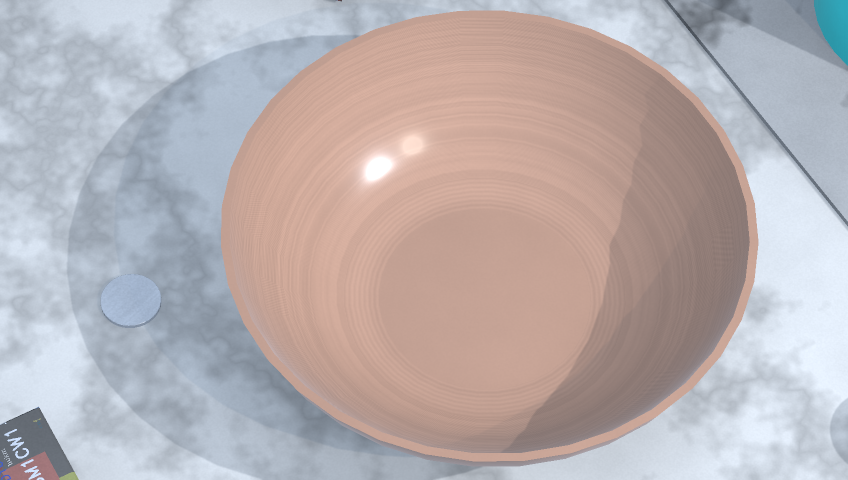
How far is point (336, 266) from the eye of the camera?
0.99 metres

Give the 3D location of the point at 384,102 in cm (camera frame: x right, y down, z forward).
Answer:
(-1.4, -4.9, 100.1)

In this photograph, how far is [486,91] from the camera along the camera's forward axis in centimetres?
100.8

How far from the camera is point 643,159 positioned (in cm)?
99.4

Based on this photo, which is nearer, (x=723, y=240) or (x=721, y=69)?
(x=723, y=240)

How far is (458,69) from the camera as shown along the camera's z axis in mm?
1004

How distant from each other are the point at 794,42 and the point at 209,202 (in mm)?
230

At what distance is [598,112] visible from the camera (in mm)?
1001

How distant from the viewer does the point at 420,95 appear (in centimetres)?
100.5

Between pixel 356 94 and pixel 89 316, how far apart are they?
0.405 feet

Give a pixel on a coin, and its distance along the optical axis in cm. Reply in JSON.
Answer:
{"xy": [130, 301], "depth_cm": 98.4}

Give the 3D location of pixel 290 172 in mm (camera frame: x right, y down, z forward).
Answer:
(-47, -24, 982)

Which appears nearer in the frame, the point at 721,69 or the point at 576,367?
the point at 576,367

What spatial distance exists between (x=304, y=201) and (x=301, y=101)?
36mm

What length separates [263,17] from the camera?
1.06m

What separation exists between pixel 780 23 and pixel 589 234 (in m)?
0.12

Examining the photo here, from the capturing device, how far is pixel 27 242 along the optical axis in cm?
99.9
